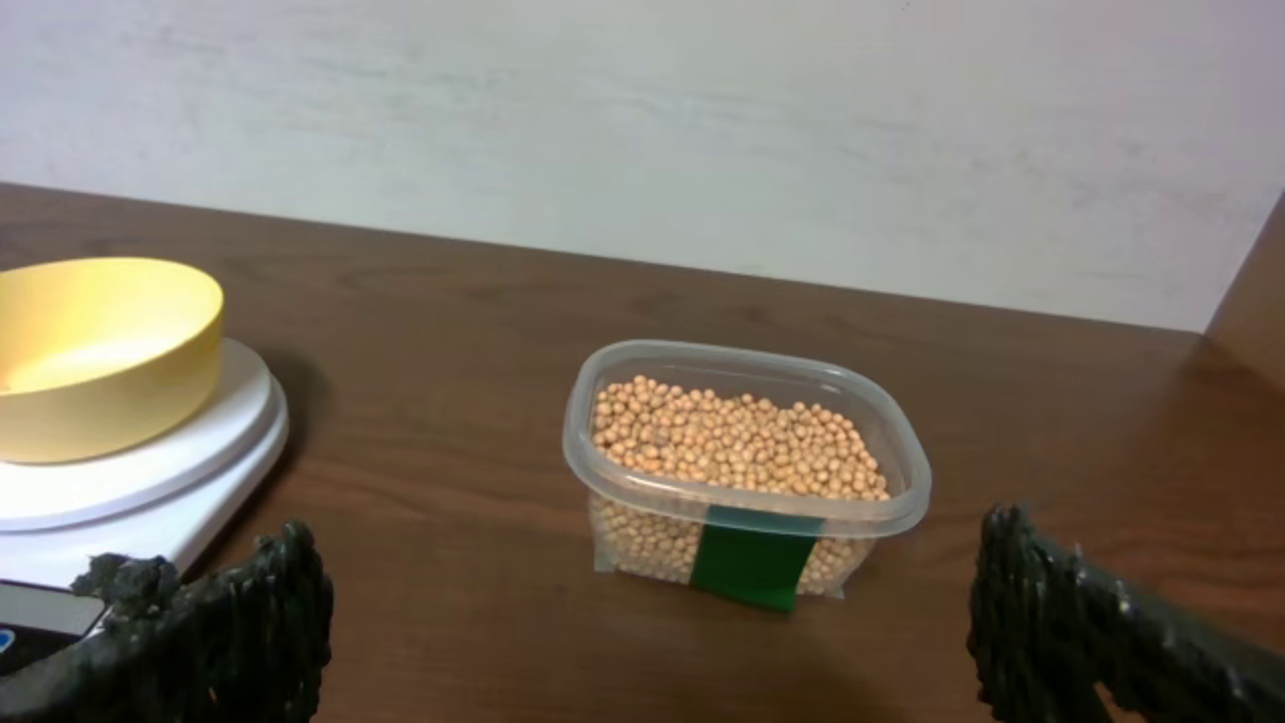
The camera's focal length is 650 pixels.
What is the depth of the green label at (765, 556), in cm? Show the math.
Real size: about 4.5 cm
Edge pixels: (702, 541), (803, 566)
Apparent size = sqrt((803 - 702)^2 + (566 - 541)^2) = 104 px
Depth = focal length * real size / apparent size = 650 * 4.5 / 104 = 28.1 cm
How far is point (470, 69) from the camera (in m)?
0.538
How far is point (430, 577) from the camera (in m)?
0.290
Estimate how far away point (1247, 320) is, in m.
0.612
